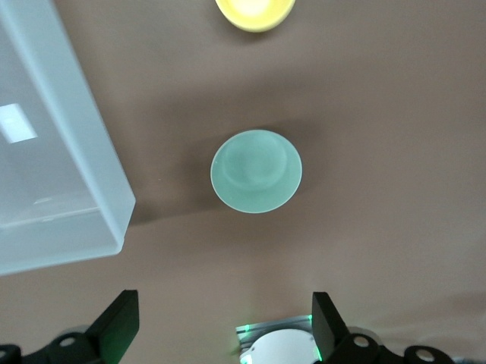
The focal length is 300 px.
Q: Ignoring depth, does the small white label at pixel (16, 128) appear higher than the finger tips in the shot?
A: Yes.
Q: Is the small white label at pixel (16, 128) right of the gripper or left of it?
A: Left.
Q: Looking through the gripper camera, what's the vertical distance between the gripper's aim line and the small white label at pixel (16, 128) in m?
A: Up 0.117 m.
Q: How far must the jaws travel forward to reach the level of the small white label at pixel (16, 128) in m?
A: About 0.225 m.
